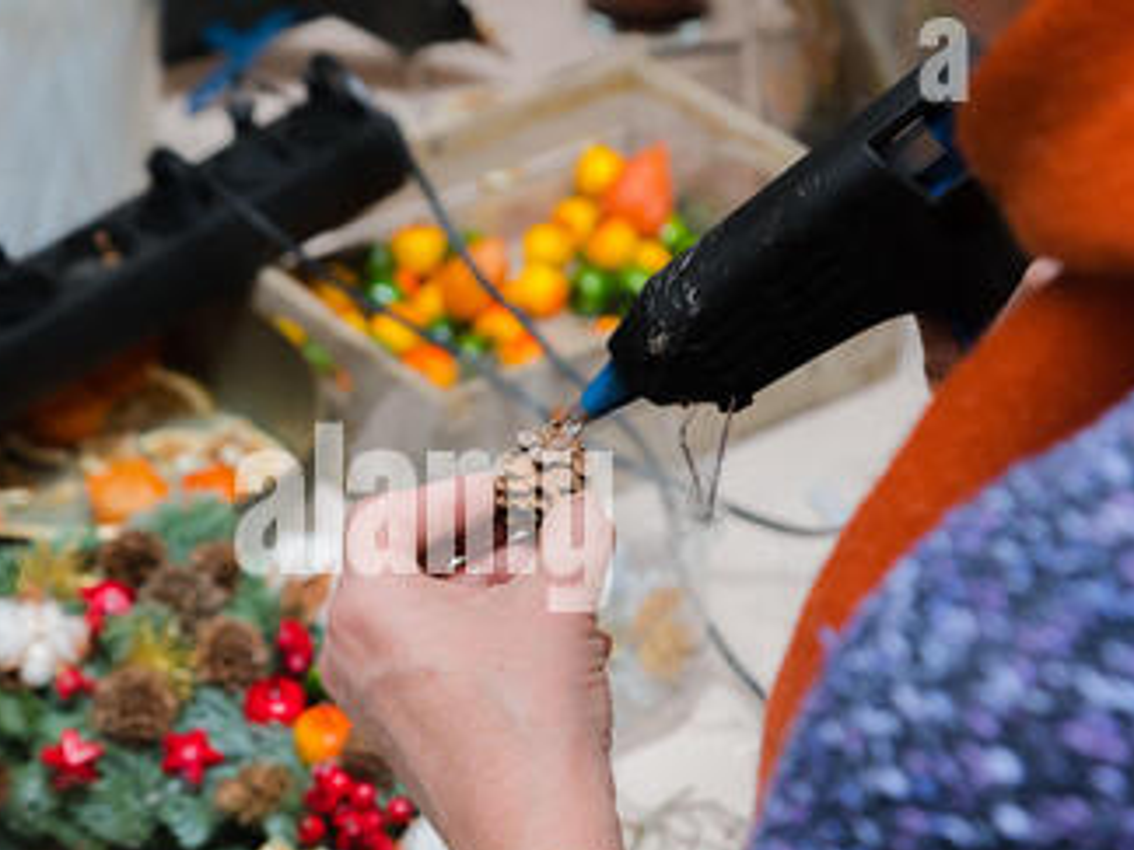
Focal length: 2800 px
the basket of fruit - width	28 cm
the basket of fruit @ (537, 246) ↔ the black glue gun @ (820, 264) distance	66 cm
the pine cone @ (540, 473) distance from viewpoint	94 cm
